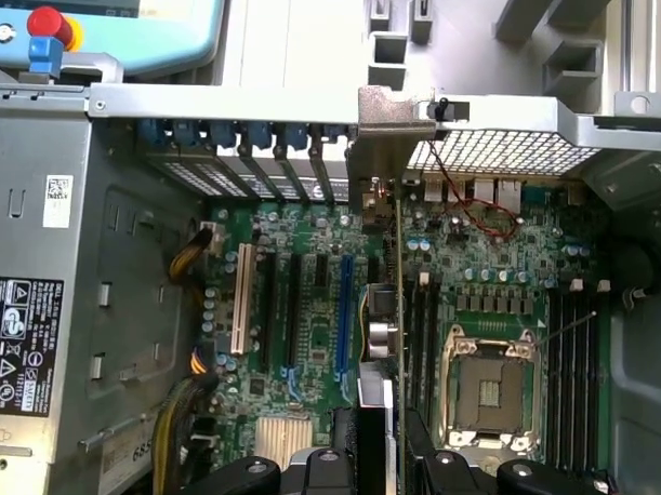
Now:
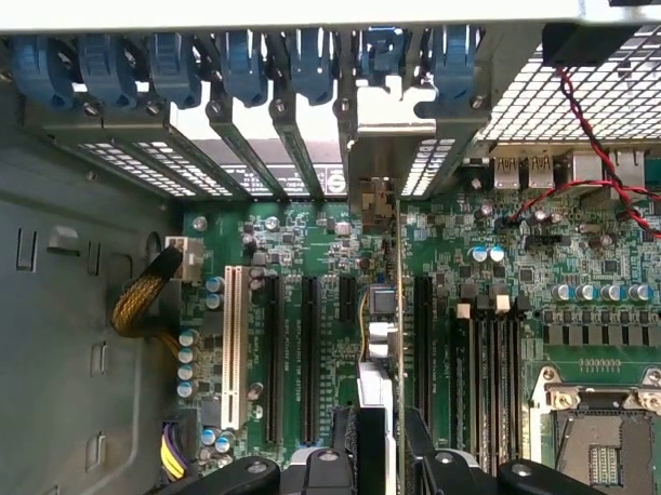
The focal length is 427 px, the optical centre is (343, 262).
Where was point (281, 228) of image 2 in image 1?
[279, 220]
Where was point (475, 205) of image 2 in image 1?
[413, 211]
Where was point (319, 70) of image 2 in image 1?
[300, 134]
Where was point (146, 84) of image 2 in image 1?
[205, 133]
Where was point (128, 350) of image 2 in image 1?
[173, 294]
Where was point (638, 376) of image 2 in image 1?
[517, 334]
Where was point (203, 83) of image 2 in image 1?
[237, 136]
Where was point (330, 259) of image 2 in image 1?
[311, 244]
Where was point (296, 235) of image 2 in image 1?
[289, 225]
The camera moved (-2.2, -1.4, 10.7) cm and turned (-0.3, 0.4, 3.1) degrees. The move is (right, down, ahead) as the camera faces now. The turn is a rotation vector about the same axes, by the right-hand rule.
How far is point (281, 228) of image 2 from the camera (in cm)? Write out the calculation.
Same point in image 1: (279, 220)
Lens distortion: small
With the camera's turn undone = (279, 220) rotated by (0.3, -0.4, -3.1) degrees = (274, 221)
Shift in x = 274 - 281 = -7 px, too small to triangulate
Estimated depth ≈ 24.3 cm
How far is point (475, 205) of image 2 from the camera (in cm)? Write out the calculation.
Same point in image 1: (413, 211)
Lens distortion: small
With the camera's turn undone = (413, 211) rotated by (0.3, -0.4, -3.1) degrees = (407, 205)
Shift in x = 407 - 475 = -68 px
Pixels from centre = 407 - 343 = 64 px
Depth = (focal length * move right - pixels from centre * move ahead) / shift = (427 * (-2.2) - 64 * 10.7) / (-68) = (-939.4 - 684.8) / (-68) = -1624.2 / (-68) = 23.9 cm
